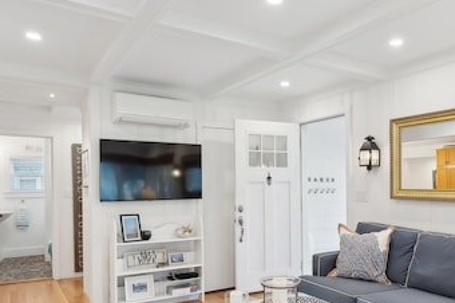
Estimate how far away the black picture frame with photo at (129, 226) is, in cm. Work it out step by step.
Endpoints: (130, 213), (130, 242)
Real size ≈ 29.8 cm
Apparent size = 242 − 213 = 29 px
Focal length ≈ 410 px
Distance from the camera = focal length × real size ÷ apparent size = 410 × 29.8 ÷ 29 = 421.3 cm
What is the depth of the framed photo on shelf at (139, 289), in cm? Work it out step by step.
Endpoints: (124, 288), (154, 288)
Real size ≈ 30.8 cm
Apparent size = 154 − 124 = 30 px
Distance from the camera = focal length × real size ÷ apparent size = 410 × 30.8 ÷ 30 = 420.9 cm
